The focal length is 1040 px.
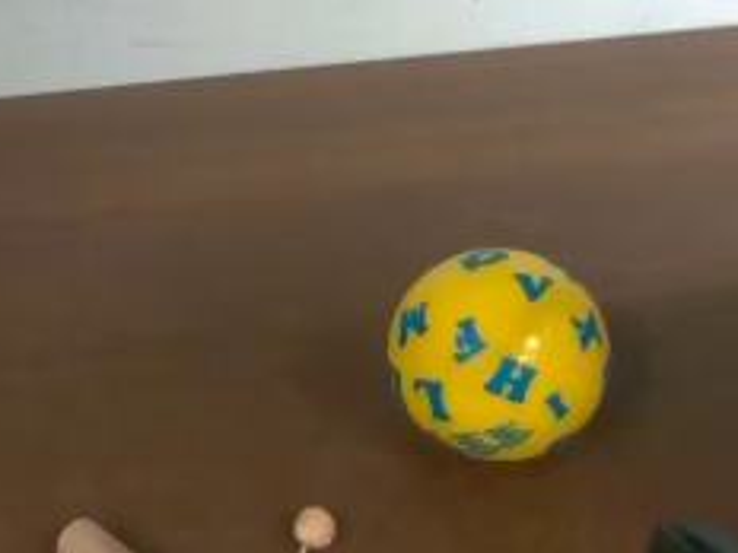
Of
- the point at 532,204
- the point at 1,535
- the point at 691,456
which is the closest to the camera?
the point at 1,535

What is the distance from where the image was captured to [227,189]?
0.513 metres

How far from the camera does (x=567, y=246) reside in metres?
0.466

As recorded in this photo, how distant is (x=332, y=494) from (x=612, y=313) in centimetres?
14.4

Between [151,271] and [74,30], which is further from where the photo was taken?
[74,30]

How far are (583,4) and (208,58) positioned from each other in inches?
8.93

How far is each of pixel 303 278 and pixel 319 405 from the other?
8.2 cm

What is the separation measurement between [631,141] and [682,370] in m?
0.180

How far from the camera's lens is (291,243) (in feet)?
1.543

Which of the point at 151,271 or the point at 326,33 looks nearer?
the point at 151,271

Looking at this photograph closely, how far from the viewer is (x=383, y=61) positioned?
2.091 feet

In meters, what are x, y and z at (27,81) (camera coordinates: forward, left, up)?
(0.612, 0.212, 0.122)

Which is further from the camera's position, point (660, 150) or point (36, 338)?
point (660, 150)

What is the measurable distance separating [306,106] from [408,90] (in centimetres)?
5.9

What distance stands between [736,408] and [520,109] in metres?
0.241

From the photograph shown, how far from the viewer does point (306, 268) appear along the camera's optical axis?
0.453 metres

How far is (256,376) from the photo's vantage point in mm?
394

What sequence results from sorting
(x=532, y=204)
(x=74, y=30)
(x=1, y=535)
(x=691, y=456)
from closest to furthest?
(x=1, y=535), (x=691, y=456), (x=532, y=204), (x=74, y=30)

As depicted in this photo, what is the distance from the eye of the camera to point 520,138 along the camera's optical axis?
0.549 meters

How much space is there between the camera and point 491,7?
638 mm

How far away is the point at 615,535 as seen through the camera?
1.094ft

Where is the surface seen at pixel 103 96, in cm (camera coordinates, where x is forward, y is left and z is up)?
(61.1, 16.2, 11.0)

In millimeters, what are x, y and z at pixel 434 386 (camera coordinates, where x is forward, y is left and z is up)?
(336, -18, -34)
